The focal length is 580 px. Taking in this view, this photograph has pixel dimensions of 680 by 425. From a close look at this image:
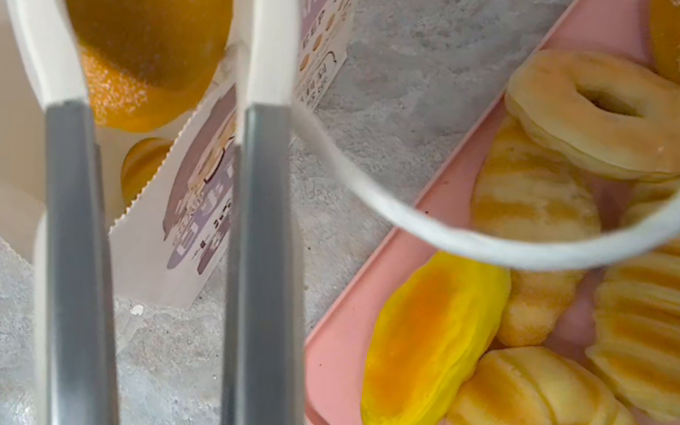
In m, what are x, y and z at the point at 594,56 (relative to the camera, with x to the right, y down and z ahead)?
(0.150, -0.093, 0.416)

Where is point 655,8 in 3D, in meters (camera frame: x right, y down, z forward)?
(0.191, -0.124, 0.434)

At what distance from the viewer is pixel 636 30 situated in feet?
1.489

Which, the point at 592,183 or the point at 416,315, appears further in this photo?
the point at 592,183

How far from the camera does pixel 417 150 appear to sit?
429 millimetres

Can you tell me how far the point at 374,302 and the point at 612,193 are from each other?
0.524ft

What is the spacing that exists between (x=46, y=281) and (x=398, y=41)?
40.6cm

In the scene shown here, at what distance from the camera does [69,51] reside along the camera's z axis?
7.1cm

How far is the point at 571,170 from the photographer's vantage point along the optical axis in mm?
396

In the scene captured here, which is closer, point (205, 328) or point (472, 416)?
point (472, 416)

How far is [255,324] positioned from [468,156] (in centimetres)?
37.0

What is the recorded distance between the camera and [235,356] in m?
0.070

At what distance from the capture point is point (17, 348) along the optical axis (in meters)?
0.374

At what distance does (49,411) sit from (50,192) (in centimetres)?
2.4

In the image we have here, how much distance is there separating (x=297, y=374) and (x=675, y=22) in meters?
0.420

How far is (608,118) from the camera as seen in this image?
372 millimetres

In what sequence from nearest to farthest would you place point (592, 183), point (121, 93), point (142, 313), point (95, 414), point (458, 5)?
1. point (95, 414)
2. point (121, 93)
3. point (142, 313)
4. point (592, 183)
5. point (458, 5)

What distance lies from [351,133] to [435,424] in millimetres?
180

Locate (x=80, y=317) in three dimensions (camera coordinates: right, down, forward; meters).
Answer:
(-0.031, 0.012, 0.064)

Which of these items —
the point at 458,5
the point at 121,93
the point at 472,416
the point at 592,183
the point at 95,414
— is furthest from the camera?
the point at 458,5

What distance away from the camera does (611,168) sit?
1.200 feet

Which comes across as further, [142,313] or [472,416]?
[142,313]

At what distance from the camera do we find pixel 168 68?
112mm
